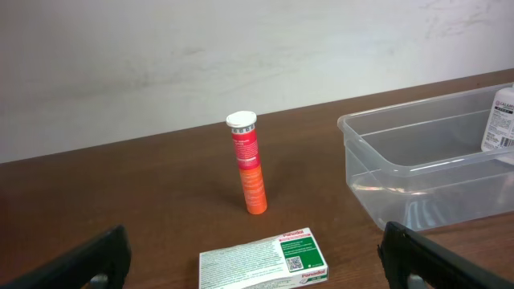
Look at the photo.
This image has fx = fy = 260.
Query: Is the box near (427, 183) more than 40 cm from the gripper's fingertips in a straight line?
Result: No
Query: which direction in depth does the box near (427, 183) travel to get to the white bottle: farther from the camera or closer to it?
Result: Farther
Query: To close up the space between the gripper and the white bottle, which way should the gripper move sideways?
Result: Right
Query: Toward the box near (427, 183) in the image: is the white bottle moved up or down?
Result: Down
